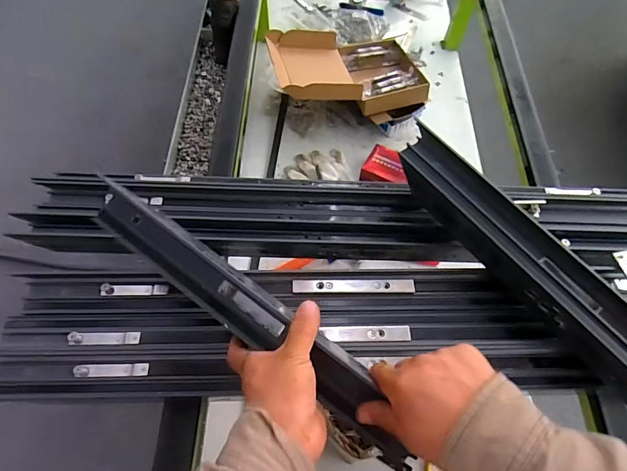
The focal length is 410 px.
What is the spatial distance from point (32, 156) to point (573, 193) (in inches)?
96.57

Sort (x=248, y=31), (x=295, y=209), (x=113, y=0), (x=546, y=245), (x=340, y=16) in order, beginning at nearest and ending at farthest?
(x=546, y=245) → (x=295, y=209) → (x=248, y=31) → (x=340, y=16) → (x=113, y=0)

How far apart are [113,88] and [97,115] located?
0.178 m

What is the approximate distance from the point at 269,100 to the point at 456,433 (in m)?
0.936

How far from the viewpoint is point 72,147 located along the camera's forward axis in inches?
88.60

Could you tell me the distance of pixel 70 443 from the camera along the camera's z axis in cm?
123.9

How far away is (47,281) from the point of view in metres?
0.531

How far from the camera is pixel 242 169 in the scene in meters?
0.984

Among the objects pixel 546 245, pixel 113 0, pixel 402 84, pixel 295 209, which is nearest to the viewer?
pixel 546 245

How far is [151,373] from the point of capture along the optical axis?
49.3cm

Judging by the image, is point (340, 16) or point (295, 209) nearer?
point (295, 209)

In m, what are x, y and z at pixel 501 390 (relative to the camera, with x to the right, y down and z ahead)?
(0.144, 0.119, 0.312)

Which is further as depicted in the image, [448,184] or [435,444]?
[448,184]

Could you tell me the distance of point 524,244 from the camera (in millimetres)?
498

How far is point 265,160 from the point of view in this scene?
38.91 inches

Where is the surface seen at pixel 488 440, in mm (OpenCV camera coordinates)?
(124, 145, 288)

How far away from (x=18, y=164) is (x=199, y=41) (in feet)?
5.630

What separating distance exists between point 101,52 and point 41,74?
13.06 inches

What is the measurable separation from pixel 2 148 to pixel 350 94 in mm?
2019

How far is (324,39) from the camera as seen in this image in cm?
104.3

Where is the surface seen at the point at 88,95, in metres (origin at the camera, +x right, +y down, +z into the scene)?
(-1.258, -0.781, 2.271)

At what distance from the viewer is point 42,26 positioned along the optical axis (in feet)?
6.922

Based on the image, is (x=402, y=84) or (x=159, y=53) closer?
(x=402, y=84)
